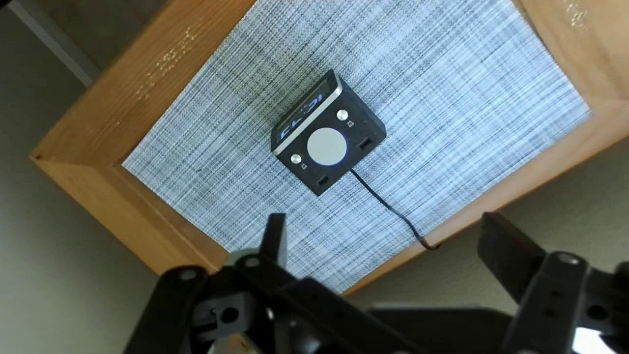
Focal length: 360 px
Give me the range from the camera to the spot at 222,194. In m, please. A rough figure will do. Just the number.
0.46
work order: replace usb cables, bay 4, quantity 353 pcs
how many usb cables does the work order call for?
353 pcs
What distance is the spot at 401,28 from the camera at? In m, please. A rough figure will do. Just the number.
0.37
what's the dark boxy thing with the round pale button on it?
it looks like a small digital alarm clock with a cable coming out of it.
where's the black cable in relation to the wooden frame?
the cable runs across the woven surface and over the edge of the wooden frame.
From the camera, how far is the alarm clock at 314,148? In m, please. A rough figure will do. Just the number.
0.36
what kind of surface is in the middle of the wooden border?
a woven, grey-blue fabric-like surface
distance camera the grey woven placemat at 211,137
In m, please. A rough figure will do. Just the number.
0.43
